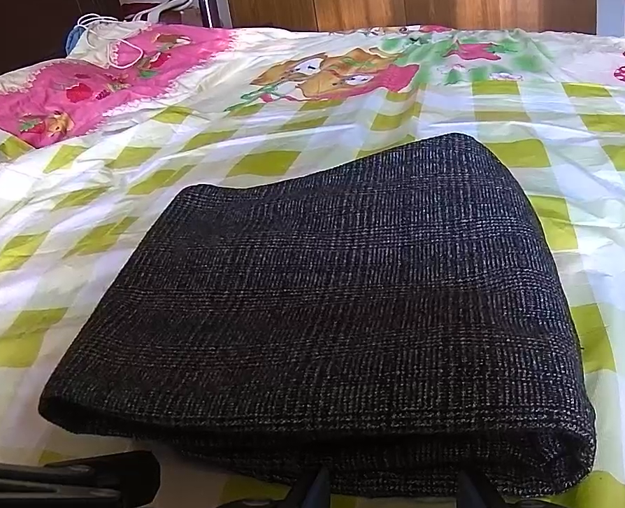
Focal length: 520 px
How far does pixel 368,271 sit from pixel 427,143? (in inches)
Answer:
4.5 in
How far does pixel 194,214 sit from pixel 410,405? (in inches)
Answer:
7.7 in
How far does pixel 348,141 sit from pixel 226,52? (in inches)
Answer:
33.4 in
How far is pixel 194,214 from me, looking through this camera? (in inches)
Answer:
12.1 in
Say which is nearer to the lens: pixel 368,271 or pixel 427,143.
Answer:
pixel 368,271
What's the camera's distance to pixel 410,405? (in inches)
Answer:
6.1 in
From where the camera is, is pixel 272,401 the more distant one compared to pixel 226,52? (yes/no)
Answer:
no
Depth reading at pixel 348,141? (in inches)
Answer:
19.2 in
